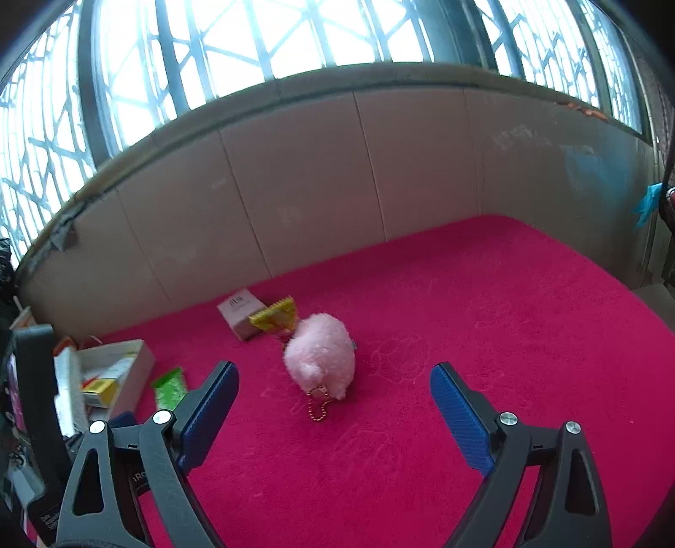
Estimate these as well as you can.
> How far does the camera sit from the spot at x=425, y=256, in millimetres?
about 346 millimetres
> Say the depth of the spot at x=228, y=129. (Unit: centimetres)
about 28.4 centimetres
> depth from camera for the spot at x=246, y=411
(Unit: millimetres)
about 214 millimetres
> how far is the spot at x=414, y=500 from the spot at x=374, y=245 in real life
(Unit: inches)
about 13.9 inches
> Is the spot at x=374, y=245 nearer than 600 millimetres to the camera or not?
yes
